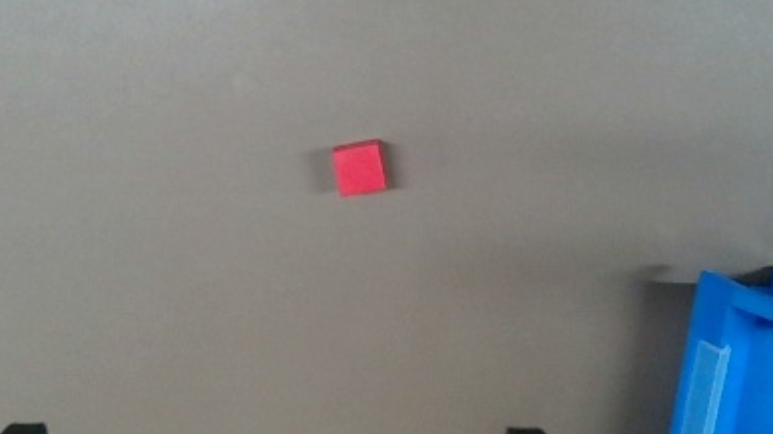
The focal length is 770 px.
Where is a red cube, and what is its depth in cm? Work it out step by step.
Pixel: (357, 162)
Endpoints: (334, 171), (384, 164)
Size in pixels = √((384 - 334)² + (171 - 164)²) = 50 px
Actual size ≈ 3.8 cm
Depth = focal length × actual size / size in pixels = 770 × 3.8 / 50 = 58.5 cm
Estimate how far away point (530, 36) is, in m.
0.579
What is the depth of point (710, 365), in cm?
55.5
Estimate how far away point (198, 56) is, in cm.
60.3
